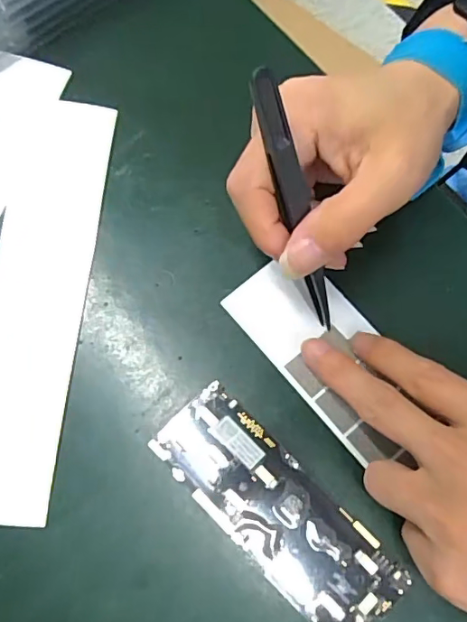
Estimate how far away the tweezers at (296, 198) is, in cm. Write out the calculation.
Edges: (260, 68), (328, 330)
Actual size parallel to the image plane ≈ 11.4 cm
Size in pixels = √((328 - 260)² + (330 - 68)²) = 271 px
Focal length ≈ 510 px
Distance from the camera = focal length · actual size / size in pixels = 510 · 11.4 / 271 = 21.5 cm
